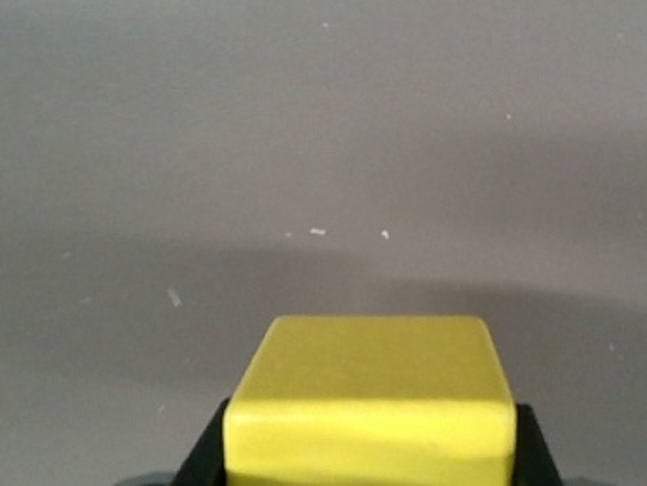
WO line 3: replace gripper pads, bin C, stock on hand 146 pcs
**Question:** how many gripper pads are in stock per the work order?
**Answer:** 146 pcs

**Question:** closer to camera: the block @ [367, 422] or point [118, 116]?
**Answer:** Going with the block @ [367, 422].

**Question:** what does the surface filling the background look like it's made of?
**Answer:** It's a smooth, matte grey surface, but I can't tell the exact material from this view.

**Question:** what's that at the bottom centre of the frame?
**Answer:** a yellow block with rounded edges

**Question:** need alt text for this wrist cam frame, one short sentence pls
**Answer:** A wrist camera view of a yellow block in front of a plain grey surface with a few pale specks.

